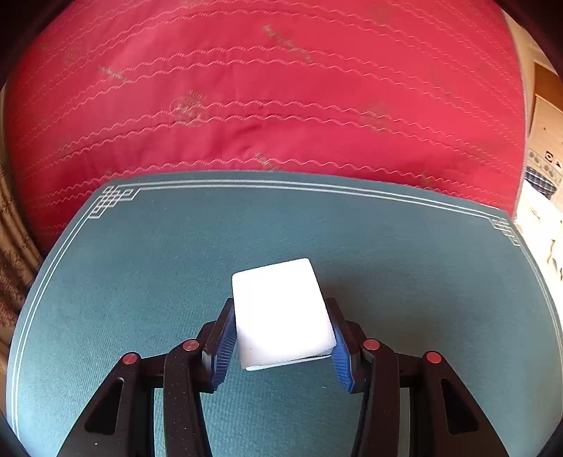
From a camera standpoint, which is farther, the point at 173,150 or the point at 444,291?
the point at 173,150

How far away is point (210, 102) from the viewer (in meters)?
0.265

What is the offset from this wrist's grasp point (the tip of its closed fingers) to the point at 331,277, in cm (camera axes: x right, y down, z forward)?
(3.7, -1.1, 2.5)

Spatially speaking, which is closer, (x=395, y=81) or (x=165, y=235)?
(x=165, y=235)

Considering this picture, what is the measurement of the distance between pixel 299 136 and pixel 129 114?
0.962 feet

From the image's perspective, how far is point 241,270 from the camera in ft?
0.511

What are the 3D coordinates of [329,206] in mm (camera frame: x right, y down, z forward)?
(49, -40, 213)

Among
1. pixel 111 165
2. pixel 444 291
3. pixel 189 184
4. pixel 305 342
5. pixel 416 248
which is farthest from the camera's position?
pixel 111 165

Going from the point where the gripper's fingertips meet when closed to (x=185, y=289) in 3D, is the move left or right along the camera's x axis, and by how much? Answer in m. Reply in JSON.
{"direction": "left", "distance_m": 0.068}

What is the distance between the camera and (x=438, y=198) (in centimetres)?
24.7

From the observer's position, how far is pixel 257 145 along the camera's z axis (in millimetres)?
312

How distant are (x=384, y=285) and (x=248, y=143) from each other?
0.918 ft

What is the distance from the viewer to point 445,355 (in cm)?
10.9

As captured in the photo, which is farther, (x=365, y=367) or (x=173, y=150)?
(x=173, y=150)

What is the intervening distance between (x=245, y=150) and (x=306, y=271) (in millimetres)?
276

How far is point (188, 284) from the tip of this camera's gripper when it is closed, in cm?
6.8

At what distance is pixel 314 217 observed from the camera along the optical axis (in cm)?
20.1

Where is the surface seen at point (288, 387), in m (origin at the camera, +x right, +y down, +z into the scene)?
(0.004, 0.079, 0.102)

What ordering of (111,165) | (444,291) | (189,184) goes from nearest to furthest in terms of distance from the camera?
1. (444,291)
2. (189,184)
3. (111,165)

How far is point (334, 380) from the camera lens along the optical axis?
0.105 meters

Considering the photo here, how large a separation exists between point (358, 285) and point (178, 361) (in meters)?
0.128

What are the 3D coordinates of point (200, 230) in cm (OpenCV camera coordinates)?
(-7.2, -1.4, 18.3)

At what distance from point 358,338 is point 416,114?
392 mm

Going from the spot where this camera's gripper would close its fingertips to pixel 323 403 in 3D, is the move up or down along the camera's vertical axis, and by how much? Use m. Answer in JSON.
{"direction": "down", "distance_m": 0.053}

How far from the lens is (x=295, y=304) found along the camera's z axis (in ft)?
0.312

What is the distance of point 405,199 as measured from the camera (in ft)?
0.775

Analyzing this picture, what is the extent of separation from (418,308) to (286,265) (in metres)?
0.112
